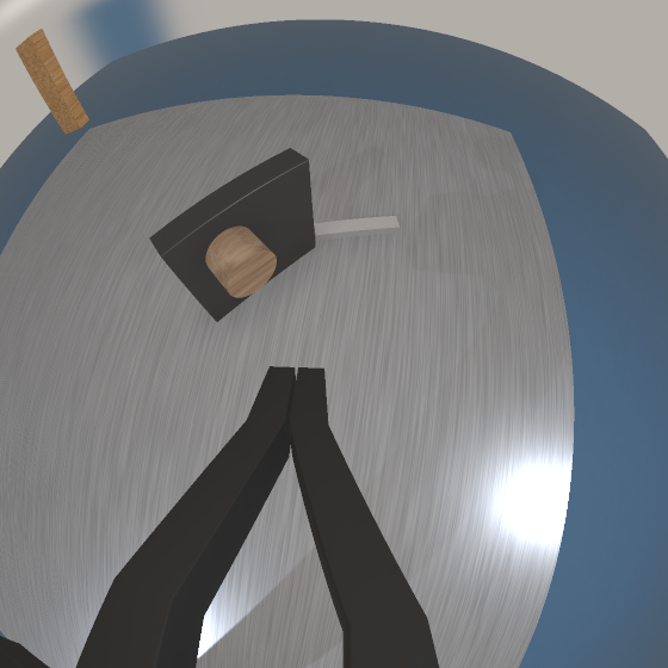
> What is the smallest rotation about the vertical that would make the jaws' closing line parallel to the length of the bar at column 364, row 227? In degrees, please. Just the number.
10
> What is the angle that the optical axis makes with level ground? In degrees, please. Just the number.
70
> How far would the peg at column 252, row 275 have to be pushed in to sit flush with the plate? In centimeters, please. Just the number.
2.8
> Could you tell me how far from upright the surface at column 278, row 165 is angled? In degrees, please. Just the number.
90
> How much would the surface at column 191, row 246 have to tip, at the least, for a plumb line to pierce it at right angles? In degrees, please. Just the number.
90
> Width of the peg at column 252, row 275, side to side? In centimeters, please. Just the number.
3.8
